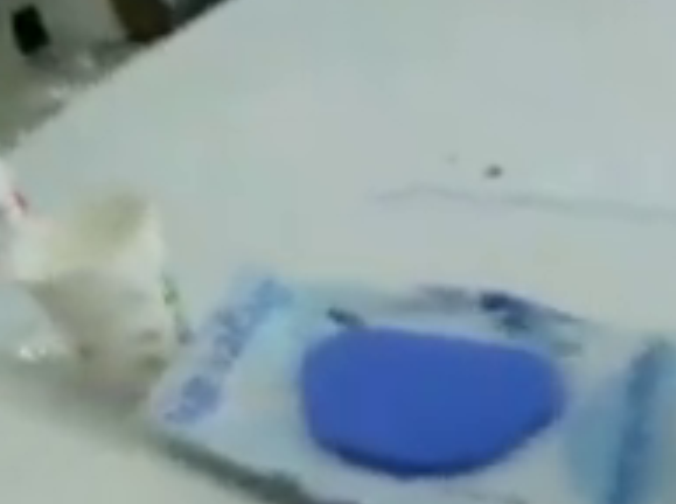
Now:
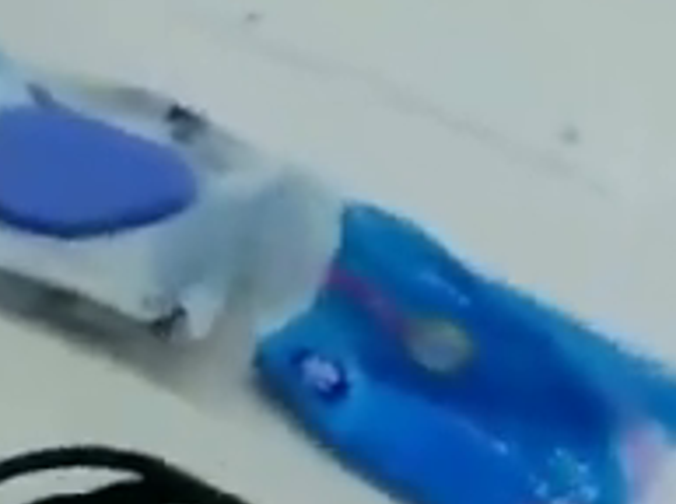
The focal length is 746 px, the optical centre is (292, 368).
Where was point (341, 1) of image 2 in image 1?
[553, 124]
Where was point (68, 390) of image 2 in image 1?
out of view
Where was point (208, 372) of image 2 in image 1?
out of view
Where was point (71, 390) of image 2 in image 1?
out of view
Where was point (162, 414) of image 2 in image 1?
out of view
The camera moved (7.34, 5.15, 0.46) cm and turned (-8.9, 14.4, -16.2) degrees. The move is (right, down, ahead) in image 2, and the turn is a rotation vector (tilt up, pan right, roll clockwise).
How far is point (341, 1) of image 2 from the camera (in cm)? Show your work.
Same point in image 1: (553, 124)
Lens distortion: too large to triangulate
Estimated depth ≈ 45.0 cm
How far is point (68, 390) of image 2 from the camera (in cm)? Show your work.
Same point in image 1: out of view, so can't triangulate
Estimated depth ≈ 23.4 cm
